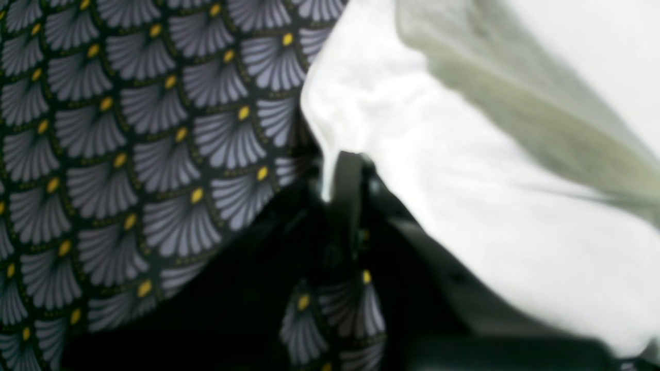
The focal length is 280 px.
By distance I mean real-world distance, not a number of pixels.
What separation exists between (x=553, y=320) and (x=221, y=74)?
0.568 ft

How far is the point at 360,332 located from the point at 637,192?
0.411 ft

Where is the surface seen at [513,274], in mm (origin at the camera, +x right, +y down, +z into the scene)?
(71, 34, 111)

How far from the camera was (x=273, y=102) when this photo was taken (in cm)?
12.6

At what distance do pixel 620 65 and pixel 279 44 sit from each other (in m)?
0.156

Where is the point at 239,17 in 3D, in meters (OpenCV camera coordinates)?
(-0.046, -0.081, 0.132)

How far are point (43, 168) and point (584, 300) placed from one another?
230mm

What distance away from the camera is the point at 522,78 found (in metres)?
0.122

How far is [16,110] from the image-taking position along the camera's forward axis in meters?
0.122

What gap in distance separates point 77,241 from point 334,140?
11.3 centimetres

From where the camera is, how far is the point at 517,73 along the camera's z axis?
122 millimetres

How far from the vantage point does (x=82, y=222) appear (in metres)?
0.115

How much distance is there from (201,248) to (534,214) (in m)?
0.136

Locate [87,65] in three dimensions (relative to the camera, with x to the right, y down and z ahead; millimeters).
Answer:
(-114, -57, 126)

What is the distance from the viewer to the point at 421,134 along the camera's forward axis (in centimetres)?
11.8

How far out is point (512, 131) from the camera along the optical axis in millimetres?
116

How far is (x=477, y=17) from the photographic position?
12.5cm

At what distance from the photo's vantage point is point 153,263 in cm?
11.3
